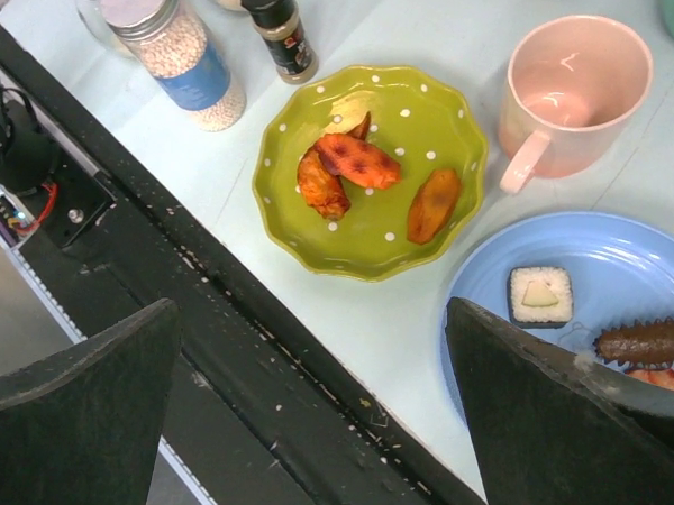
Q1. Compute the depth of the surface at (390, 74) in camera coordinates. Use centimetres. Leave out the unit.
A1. 42.7

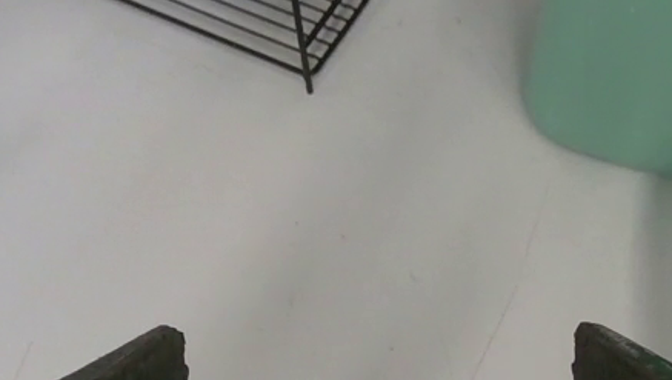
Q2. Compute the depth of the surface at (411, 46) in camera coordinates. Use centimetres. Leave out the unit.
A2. 53.3

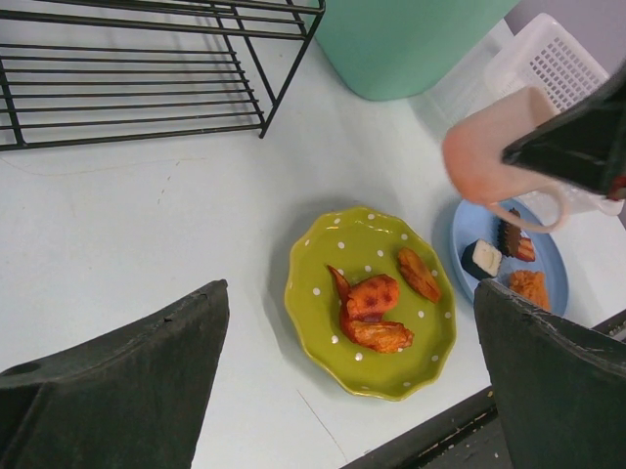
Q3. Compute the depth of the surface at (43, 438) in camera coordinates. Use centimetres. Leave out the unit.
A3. 6.6

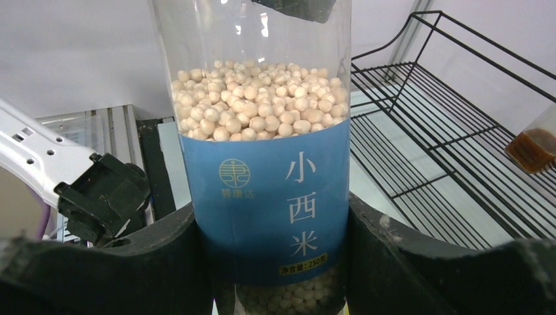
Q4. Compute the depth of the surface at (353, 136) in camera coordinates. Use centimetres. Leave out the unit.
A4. 62.6

